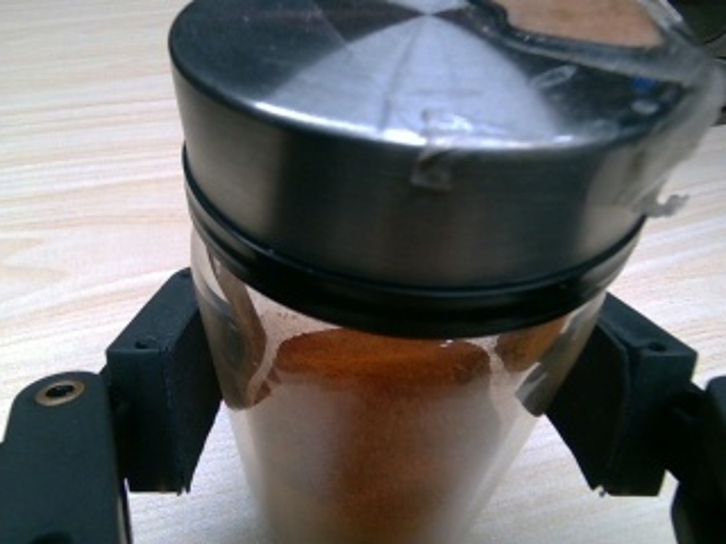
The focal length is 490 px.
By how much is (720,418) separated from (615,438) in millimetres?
15

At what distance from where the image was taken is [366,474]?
0.236ft

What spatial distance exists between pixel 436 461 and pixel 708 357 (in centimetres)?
14.2

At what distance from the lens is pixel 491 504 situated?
131 millimetres

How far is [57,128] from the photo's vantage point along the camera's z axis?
0.250 metres

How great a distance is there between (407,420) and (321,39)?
0.048 m

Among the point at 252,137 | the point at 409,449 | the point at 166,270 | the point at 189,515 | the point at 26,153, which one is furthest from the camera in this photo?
the point at 26,153

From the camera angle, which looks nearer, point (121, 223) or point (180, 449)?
point (180, 449)

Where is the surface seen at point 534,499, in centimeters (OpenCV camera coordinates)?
(4.5, 6.0, 13.3)

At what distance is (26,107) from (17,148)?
0.146 feet

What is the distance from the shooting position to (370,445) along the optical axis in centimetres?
6.7

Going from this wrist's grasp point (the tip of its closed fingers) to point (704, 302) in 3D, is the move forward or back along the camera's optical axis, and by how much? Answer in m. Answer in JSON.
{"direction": "forward", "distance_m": 0.072}

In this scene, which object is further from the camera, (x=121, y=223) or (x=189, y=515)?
(x=121, y=223)

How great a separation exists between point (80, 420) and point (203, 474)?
0.080 m

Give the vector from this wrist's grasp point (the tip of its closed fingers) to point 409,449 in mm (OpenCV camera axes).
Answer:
(4, 17, -46)

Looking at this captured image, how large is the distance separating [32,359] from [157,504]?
2.71 inches

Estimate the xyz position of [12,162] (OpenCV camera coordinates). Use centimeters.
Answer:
(-17.0, -5.3, 22.6)

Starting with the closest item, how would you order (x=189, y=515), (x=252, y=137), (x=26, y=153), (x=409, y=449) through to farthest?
1. (x=252, y=137)
2. (x=409, y=449)
3. (x=189, y=515)
4. (x=26, y=153)

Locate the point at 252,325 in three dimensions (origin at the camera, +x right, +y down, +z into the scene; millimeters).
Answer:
(-14, 7, 61)

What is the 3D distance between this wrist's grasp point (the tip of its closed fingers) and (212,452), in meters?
0.065

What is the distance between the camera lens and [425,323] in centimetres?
5.4

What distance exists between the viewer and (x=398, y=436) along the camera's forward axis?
6.6 centimetres

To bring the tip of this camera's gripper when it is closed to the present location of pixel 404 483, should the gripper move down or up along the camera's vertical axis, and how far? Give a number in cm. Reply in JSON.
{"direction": "down", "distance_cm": 2.4}

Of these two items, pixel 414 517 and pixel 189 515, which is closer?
pixel 414 517

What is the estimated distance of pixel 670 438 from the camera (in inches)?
2.93

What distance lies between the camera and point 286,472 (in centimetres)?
7.8

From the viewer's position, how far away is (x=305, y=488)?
3.09 inches
